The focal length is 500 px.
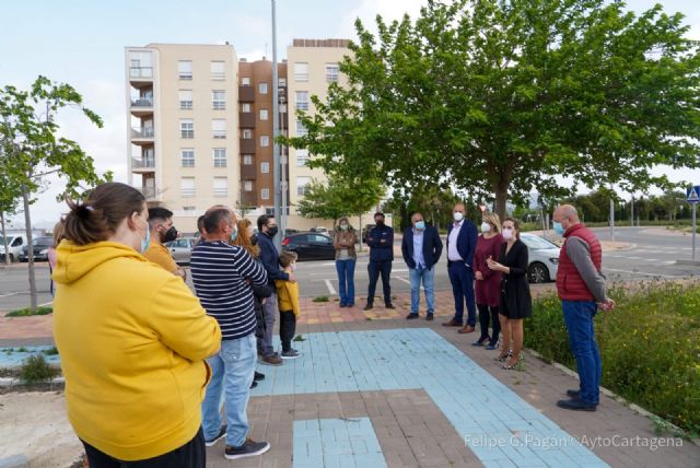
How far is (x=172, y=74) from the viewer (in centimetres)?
4809

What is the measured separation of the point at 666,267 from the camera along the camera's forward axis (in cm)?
1791

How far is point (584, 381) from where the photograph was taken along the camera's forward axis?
4551 millimetres

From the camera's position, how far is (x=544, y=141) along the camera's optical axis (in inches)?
344

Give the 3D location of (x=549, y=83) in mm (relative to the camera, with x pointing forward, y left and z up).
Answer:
(9258, -3698, 2786)

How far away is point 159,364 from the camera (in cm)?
187

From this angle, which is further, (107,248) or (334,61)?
(334,61)

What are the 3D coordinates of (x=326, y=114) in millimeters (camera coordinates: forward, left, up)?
(12031, 566, 2883)

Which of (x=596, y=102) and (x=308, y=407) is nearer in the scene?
(x=308, y=407)

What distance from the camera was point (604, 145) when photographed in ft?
29.6

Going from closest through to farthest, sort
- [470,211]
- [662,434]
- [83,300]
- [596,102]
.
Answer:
[83,300]
[662,434]
[596,102]
[470,211]

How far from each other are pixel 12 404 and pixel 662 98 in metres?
10.6

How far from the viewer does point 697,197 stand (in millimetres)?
17812

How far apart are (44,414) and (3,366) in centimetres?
197

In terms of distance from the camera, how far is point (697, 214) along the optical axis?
66.1 metres

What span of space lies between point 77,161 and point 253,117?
45.0m

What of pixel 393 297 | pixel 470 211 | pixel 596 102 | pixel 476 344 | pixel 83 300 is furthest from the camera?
pixel 470 211

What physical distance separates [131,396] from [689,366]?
489cm

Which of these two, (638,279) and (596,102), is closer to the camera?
(596,102)

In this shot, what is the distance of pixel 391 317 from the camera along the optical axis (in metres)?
9.40

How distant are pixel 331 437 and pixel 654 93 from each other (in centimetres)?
833

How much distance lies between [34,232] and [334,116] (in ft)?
168

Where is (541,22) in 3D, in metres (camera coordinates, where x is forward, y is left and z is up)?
(9.73, -3.74, 4.12)
